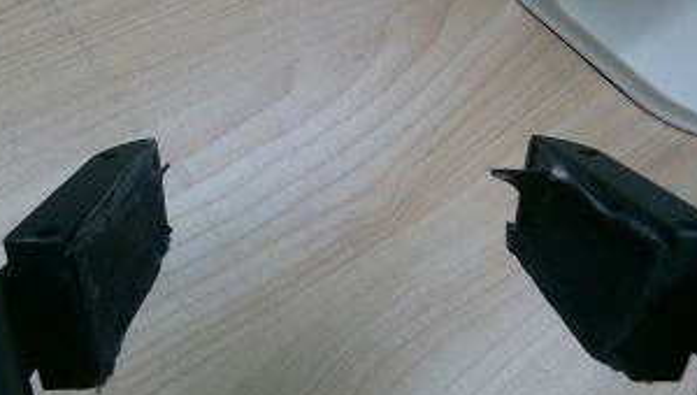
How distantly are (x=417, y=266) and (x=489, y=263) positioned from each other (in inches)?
1.07

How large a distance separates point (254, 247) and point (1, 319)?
0.371 feet

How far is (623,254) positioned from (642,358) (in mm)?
16

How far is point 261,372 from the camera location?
6.09 inches

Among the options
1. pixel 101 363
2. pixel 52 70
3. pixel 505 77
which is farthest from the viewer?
pixel 505 77

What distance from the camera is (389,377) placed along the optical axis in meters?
0.162

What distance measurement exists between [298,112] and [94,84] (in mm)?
82

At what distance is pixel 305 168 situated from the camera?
190 millimetres

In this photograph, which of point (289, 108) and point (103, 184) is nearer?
point (103, 184)

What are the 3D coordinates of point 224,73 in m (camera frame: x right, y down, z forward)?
(-0.052, -0.051, 0.204)

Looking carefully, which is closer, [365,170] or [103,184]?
[103,184]

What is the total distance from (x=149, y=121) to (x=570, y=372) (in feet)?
0.569

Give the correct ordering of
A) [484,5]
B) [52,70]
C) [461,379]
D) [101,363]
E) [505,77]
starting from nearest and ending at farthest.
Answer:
[101,363], [461,379], [52,70], [505,77], [484,5]

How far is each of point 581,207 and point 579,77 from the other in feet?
0.568

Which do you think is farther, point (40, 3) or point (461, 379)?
point (40, 3)

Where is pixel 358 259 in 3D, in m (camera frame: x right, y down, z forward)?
(0.003, 0.021, 0.178)

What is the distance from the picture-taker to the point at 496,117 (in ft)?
0.719

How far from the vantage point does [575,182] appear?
0.092m

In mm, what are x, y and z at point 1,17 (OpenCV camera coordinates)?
(-145, -75, 197)

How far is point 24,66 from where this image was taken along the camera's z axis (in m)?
0.188

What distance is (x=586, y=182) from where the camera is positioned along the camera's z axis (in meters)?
0.092

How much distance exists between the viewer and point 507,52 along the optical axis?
0.783 feet

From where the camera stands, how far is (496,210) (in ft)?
0.650
